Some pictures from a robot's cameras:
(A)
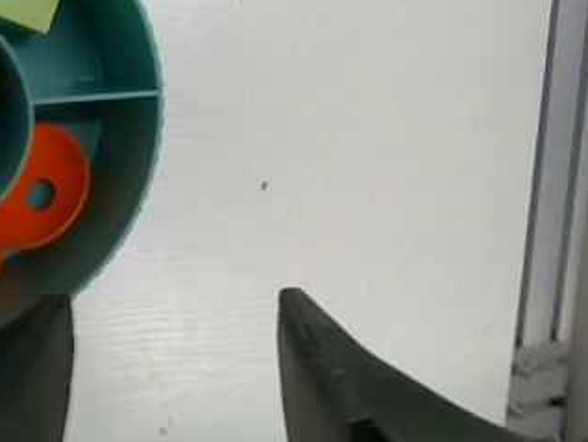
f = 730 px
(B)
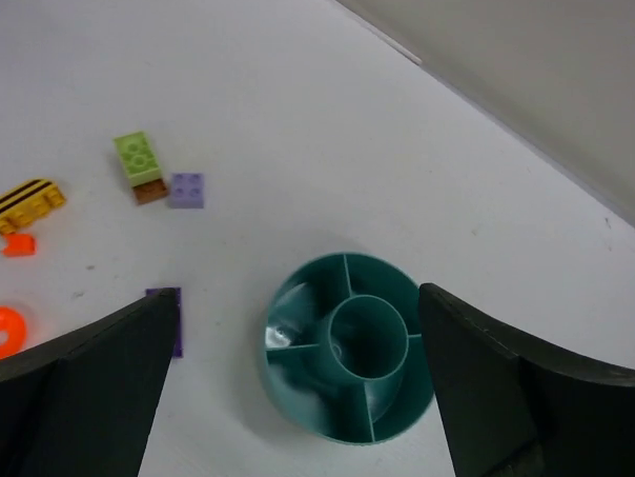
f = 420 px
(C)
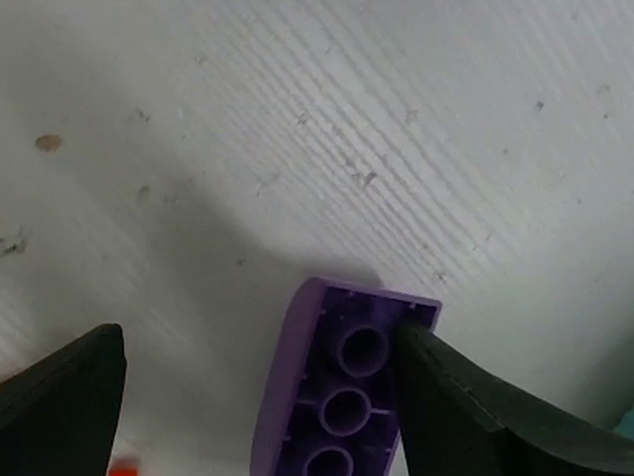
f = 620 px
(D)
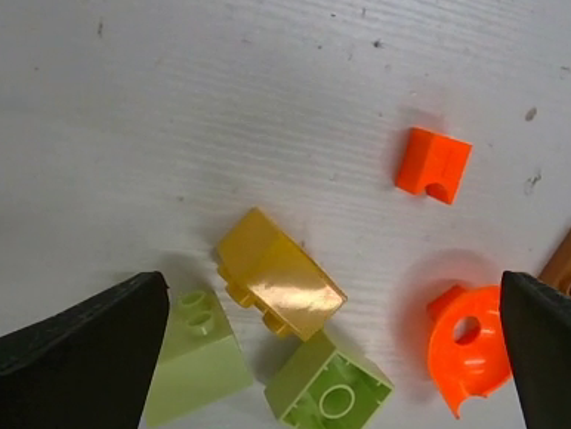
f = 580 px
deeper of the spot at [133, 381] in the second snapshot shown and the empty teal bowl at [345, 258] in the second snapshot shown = empty teal bowl at [345, 258] in the second snapshot shown
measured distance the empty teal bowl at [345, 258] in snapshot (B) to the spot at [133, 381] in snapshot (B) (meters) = 0.249
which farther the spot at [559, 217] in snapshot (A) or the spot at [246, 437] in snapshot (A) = spot at [559, 217] in snapshot (A)
